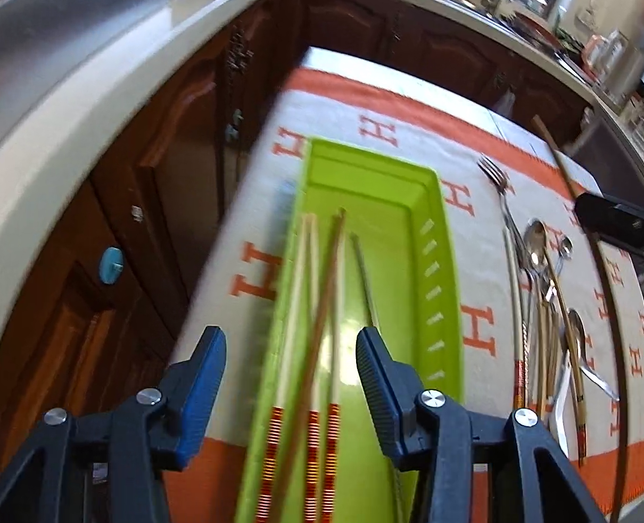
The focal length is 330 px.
How far is the spot at pixel (310, 312) from where the picture was taken, in m? Answer: 0.22 m.
how far is it the spot at pixel (147, 274) to the spot at pixel (331, 63)
[m] Answer: 0.42 m.
What's the 3D distance the spot at pixel (114, 58) to the spot at pixel (215, 42), in m? Answer: 0.24 m.
Can you measure the spot at pixel (199, 391) to the spot at pixel (310, 312), in m? Answer: 0.14 m.
Report the depth value at the spot at pixel (199, 391). [m] Answer: 0.08 m.
I need to know: is the spot at pixel (331, 63) nearer the camera than the spot at pixel (147, 274) is? Answer yes or no. Answer: No.
Do you think the spot at pixel (557, 209) or the spot at pixel (114, 58) is closer to the camera? Answer: The spot at pixel (114, 58).
